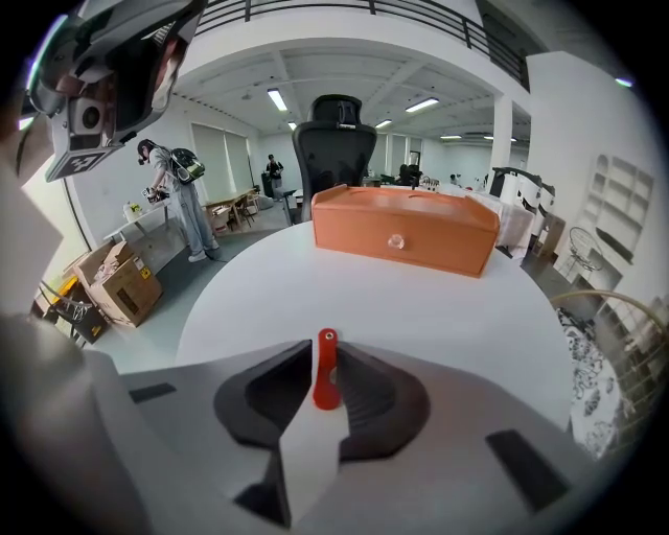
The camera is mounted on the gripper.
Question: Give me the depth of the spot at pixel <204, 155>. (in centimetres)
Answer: About 262.7 cm.

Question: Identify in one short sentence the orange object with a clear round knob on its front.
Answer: It is a small box with a drawer.

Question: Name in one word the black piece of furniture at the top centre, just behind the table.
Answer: Chair

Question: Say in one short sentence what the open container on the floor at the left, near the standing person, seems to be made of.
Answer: It seems to be made of cardboard.

